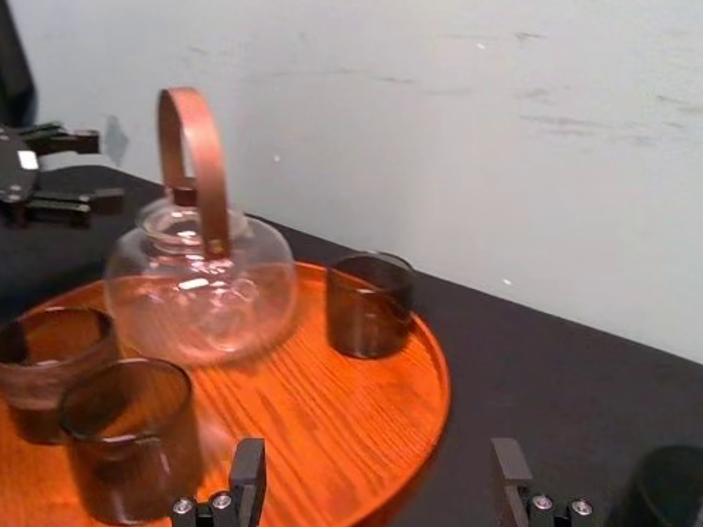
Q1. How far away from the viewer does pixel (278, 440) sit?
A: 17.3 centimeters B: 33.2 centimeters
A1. B

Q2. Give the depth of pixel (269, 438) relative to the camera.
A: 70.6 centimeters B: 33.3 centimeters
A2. B

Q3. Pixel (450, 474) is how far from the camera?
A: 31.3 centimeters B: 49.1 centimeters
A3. A

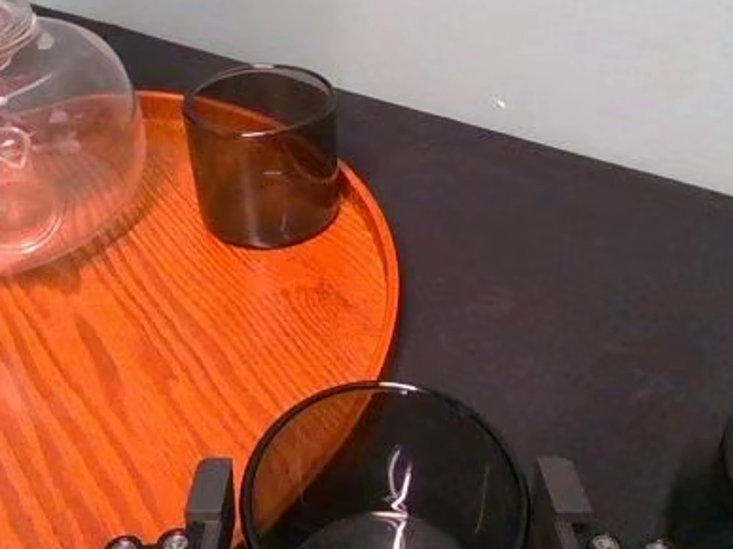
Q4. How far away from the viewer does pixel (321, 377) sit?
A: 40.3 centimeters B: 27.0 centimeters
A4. B

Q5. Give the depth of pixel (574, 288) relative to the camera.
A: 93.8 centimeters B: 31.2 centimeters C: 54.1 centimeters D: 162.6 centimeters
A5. B

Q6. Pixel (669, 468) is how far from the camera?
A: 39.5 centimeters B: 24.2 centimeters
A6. B

